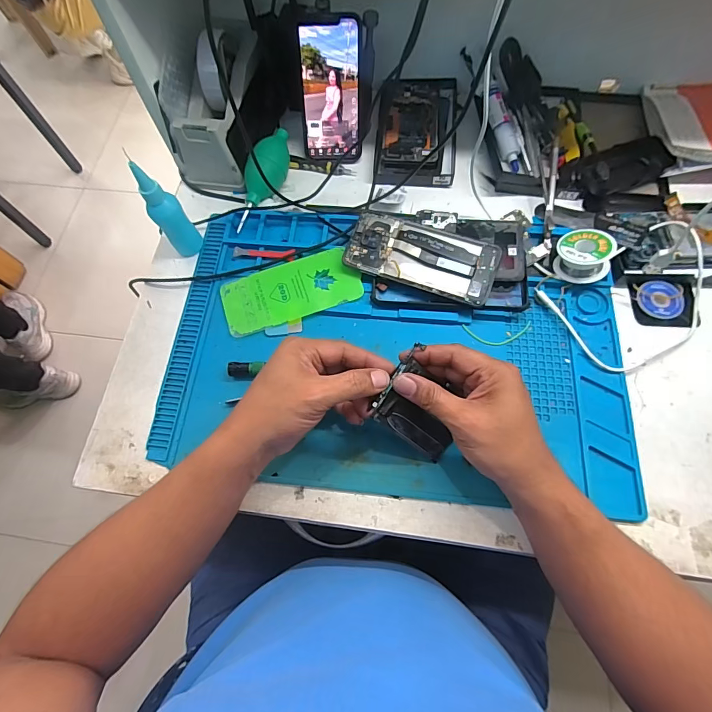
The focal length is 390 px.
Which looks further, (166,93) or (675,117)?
(675,117)

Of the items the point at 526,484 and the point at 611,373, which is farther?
the point at 611,373

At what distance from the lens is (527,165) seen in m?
0.484

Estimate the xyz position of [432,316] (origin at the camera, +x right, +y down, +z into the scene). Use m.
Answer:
(0.084, -0.043, 0.435)

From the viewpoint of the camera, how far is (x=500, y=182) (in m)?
0.502

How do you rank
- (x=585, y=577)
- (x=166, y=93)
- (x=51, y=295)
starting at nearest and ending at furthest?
(x=585, y=577)
(x=166, y=93)
(x=51, y=295)

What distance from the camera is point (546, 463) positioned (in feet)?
1.003

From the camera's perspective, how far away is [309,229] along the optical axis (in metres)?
0.483

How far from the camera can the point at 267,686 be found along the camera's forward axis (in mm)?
244

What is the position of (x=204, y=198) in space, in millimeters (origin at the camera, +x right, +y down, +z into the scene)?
(-201, -208, 514)

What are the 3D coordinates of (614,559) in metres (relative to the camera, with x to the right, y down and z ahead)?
(0.189, 0.150, 0.294)

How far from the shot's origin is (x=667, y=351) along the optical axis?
0.425 m

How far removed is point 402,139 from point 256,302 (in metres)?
0.287

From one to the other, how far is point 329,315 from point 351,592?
0.922ft

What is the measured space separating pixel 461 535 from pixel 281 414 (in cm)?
20.4

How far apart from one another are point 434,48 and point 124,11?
15.33 inches

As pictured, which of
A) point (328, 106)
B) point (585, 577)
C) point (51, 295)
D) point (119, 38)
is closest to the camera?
point (585, 577)

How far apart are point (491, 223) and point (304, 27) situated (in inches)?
11.82

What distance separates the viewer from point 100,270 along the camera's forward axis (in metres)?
1.442

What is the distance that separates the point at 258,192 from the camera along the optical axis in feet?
1.599

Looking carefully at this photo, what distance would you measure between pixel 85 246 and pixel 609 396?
1.677 meters

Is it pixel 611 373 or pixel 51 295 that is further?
pixel 51 295

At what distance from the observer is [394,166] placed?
0.501 m
